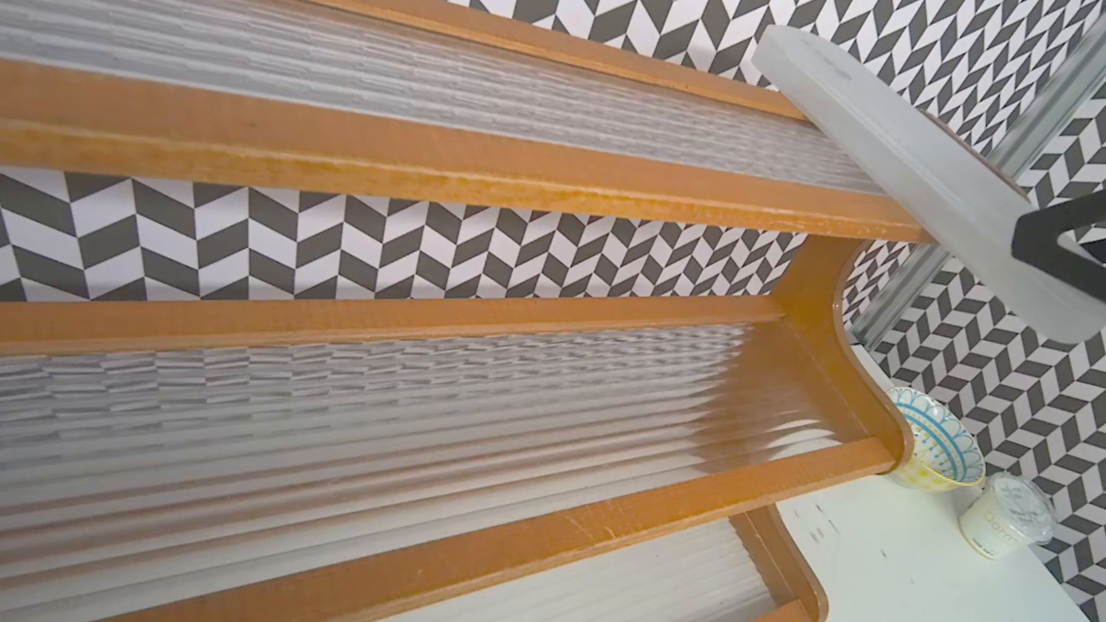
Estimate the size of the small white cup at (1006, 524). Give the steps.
Real span ~ 8.2 cm
Edge pixels: (985, 556), (1033, 486)
Span in pixels = sqrt((1033 - 985)**2 + (556 - 486)**2) = 85 px
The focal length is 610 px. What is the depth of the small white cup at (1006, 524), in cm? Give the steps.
Depth = focal length * real span / span in pixels = 610 * 8.2 / 85 = 58.8 cm
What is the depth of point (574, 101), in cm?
21.7
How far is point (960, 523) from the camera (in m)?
0.648
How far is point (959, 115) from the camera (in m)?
0.618
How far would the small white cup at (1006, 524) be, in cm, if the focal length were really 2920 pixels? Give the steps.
Depth = focal length * real span / span in pixels = 2920 * 8.2 / 85 = 281.7 cm
